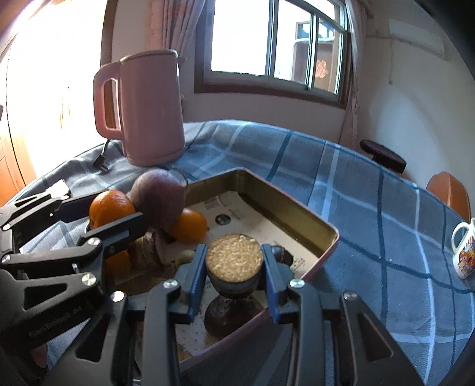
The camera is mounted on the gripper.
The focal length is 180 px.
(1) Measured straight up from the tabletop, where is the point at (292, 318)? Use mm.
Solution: 74 millimeters.
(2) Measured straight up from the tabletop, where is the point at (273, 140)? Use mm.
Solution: 37 millimeters.
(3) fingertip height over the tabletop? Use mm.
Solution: 41 millimeters.
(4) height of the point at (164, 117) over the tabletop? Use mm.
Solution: 80 millimeters.
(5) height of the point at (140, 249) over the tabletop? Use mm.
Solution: 29 millimeters.
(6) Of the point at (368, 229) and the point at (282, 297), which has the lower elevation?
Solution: The point at (368, 229).
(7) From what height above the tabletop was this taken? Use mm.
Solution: 151 millimeters.
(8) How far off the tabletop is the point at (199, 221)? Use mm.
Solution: 24 millimeters.
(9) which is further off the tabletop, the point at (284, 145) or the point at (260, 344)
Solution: The point at (284, 145).
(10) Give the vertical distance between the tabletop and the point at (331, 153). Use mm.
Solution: 44 millimeters.
